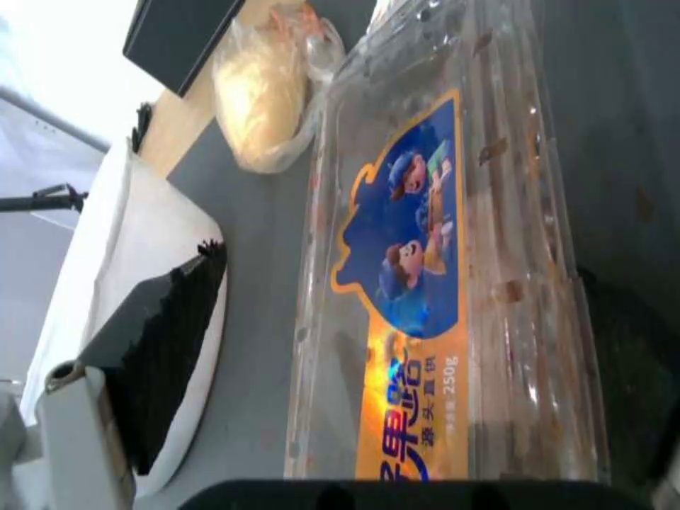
Question: Compute the depth of the point at (x=256, y=445) in camera coordinates.
Answer: 7.8 inches

Question: Please report the distance between the lens and the point at (x=627, y=49).
Answer: 4.4 inches

Question: Calculate the distance from the point at (x=669, y=292) to the point at (x=69, y=71).
Answer: 36.8 inches

Question: How far into the scene is the point at (x=278, y=307), counting from the camera?
Answer: 8.4 inches

Question: How far does the camera sit from the point at (x=349, y=39)?
Answer: 8.8 inches

